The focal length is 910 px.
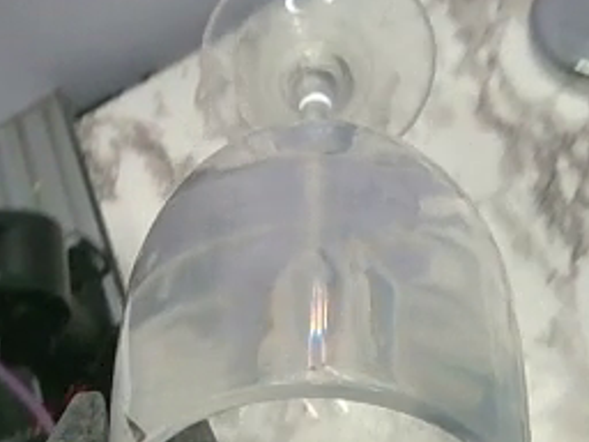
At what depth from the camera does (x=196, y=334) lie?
0.449 feet

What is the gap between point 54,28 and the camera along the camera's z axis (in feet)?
2.655

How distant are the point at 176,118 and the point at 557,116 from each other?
0.311m

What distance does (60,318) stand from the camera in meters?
0.581

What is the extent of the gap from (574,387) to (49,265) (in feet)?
1.087

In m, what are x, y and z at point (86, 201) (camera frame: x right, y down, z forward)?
(-0.179, -0.017, 0.765)

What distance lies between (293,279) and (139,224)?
606 mm

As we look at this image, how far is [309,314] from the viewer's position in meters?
0.135

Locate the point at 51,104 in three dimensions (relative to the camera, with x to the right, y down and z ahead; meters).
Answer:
(-0.231, -0.110, 0.849)

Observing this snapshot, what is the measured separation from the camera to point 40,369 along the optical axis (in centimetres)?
62.1

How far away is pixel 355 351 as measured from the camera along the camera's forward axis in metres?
0.131

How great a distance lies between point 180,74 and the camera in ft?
2.679

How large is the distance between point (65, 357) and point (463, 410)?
1.710 feet

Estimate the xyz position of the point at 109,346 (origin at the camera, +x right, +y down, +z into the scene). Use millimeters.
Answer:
(-138, 93, 660)

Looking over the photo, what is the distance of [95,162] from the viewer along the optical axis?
31.23 inches

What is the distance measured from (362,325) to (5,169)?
2.442 feet

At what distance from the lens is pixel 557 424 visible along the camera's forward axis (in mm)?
542
